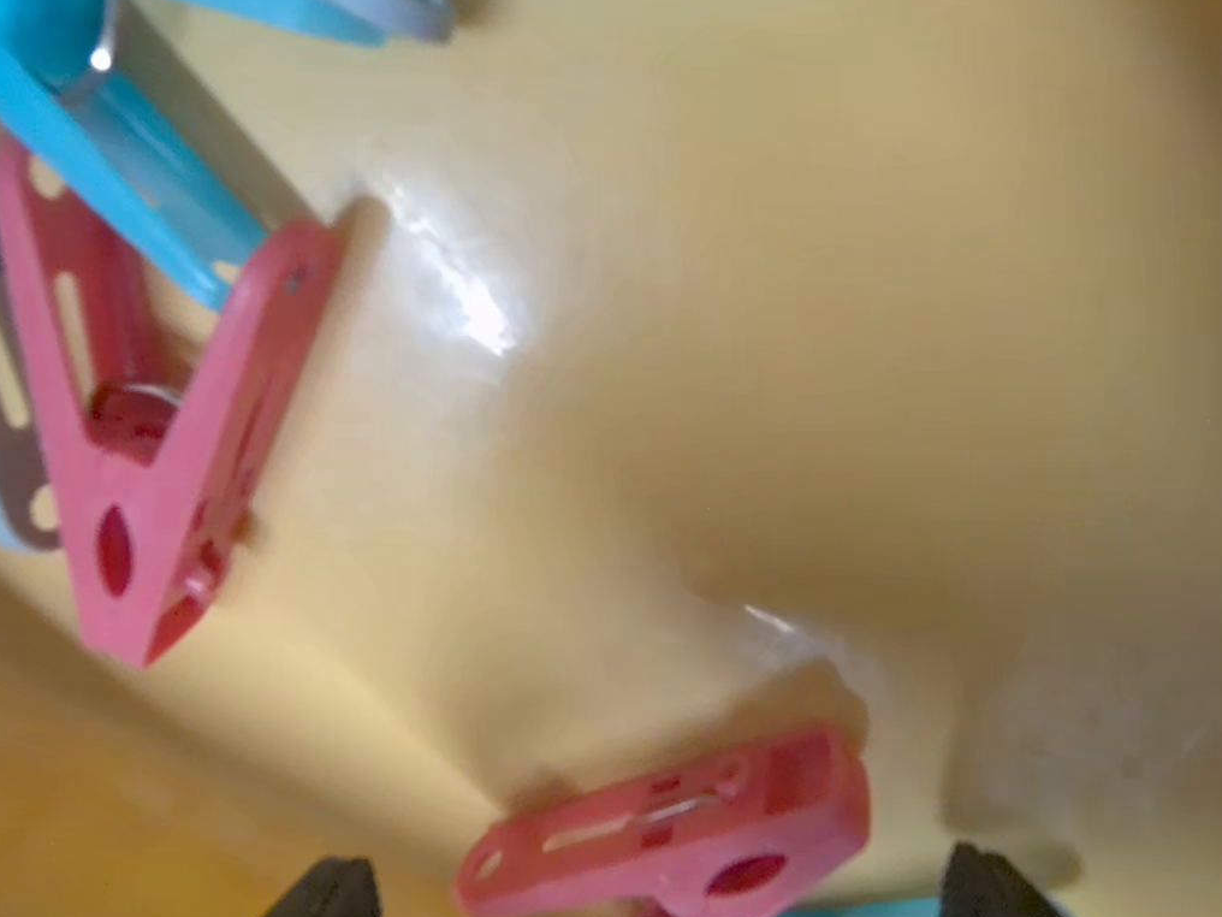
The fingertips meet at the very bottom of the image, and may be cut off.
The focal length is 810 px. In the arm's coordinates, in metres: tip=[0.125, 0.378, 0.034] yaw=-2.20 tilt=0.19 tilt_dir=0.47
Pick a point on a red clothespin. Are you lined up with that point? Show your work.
Red clothespin: at (717, 839)
Where the gripper would land: (673, 876)
Error right in the picture ≈ 0.006 m
Error up in the picture ≈ 0.008 m
Picture right, in the arm's axes = (cos(yaw), sin(yaw)) = (cos(-2.20), sin(-2.20)) = (-0.589, -0.808)
Picture up, in the arm's axes = (-sin(yaw), cos(yaw)) = (0.808, -0.589)
Move = error right × picture right + error up × picture up = 0.006 × (-0.589, -0.808) + 0.008 × (0.808, -0.589) = (0.003, -0.010) m
New position = tip + move = (0.125, 0.378) + (0.003, -0.010) = (0.128, 0.368) m
Distance to move = √(0.003² + (-0.010)²) = 0.010 m
Lined up (within 0.02 m)? 0.010 < 0.02, so yes
